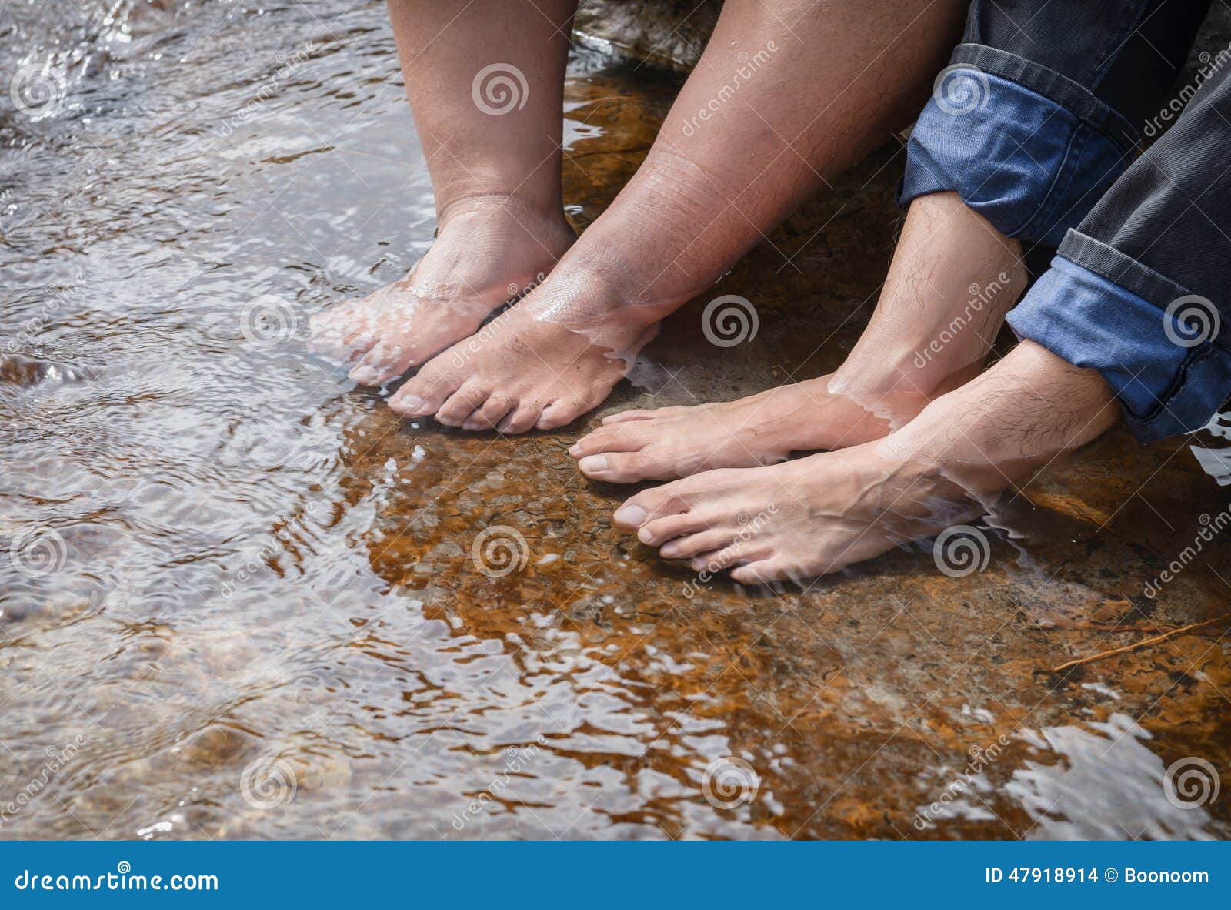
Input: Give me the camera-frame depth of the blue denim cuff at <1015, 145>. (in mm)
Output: Approximately 1039 mm
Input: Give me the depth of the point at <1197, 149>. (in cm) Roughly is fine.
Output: Approximately 93 cm
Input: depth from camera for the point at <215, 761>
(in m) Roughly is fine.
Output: Approximately 0.87 m
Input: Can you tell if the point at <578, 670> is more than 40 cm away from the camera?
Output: Yes
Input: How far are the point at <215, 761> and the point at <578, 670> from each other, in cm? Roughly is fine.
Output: Approximately 22 cm
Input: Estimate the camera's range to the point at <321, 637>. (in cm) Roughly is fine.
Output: Approximately 95 cm
